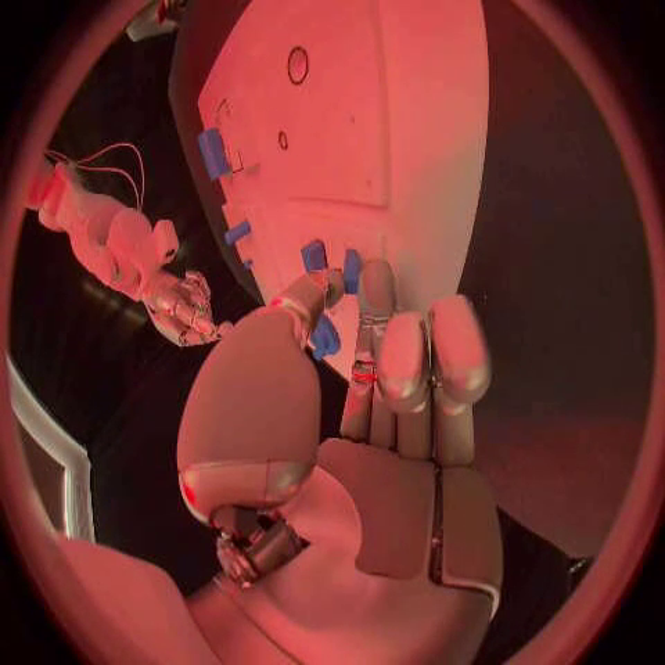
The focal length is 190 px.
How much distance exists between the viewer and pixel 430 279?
0.362ft

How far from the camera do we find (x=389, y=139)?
79 mm

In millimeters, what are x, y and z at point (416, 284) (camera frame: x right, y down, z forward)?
(53, -27, 119)

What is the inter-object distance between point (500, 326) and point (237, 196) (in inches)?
12.96

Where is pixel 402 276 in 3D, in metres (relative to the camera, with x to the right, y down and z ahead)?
(0.045, -0.032, 0.124)

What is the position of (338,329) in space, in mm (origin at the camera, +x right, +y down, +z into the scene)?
(3, -5, 226)

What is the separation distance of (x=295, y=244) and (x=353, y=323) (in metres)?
0.091

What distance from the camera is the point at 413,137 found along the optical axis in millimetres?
72

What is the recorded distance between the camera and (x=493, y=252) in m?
0.076

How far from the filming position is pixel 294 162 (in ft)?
0.420

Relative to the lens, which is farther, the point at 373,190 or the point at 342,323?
the point at 342,323

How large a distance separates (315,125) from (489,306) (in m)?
0.144

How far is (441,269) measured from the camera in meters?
0.102

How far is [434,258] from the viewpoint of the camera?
0.101 m

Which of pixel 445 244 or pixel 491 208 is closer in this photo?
pixel 491 208

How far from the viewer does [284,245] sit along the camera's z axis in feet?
0.685

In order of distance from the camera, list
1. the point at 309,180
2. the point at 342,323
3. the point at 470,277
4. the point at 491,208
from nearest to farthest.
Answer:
the point at 491,208 < the point at 470,277 < the point at 309,180 < the point at 342,323

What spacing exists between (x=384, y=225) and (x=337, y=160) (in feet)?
0.151

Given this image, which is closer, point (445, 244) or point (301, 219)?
point (445, 244)

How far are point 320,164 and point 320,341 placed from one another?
16.5cm

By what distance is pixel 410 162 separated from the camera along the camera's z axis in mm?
81

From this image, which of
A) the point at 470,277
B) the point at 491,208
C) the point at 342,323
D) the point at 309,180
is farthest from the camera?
the point at 342,323
